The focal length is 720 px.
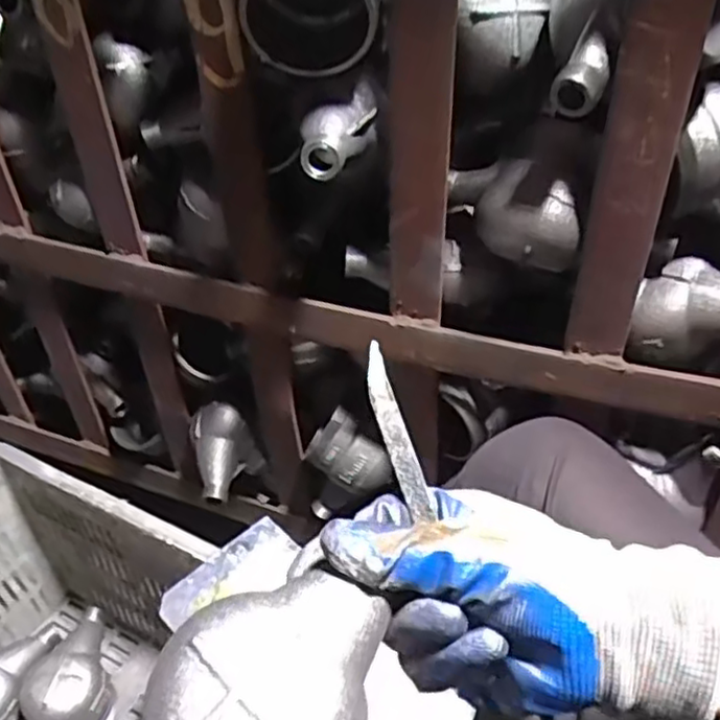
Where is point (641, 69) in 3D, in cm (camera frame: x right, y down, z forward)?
(14.6, -15.1, 37.6)

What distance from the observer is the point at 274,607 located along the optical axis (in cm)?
27.6

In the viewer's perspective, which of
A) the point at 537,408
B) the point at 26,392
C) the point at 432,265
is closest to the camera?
the point at 432,265

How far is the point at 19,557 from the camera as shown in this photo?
0.784 meters

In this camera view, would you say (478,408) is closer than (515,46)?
No

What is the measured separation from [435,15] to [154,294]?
0.348 metres

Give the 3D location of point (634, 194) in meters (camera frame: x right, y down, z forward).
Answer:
(0.162, -0.097, 0.425)

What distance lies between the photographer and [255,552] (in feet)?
2.016

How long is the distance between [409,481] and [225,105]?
12.08 inches

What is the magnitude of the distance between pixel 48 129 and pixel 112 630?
56.3 cm

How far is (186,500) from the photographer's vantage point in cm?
85.1

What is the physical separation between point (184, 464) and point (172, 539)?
0.200 metres

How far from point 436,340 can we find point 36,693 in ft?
1.731

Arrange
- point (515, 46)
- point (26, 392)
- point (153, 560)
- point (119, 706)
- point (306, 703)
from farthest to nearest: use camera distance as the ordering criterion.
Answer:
point (26, 392)
point (119, 706)
point (153, 560)
point (515, 46)
point (306, 703)

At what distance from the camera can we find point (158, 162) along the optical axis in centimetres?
57.4

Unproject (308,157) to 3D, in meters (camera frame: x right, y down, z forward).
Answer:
(-0.030, -0.120, 0.427)

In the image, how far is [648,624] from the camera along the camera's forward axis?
265mm

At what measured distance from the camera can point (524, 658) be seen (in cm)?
27.8

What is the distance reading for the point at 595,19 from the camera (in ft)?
1.232

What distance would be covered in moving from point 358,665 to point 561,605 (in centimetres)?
7.8

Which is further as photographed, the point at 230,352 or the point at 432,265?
the point at 230,352

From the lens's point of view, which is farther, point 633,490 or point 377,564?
point 633,490

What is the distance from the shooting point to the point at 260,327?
59.7cm
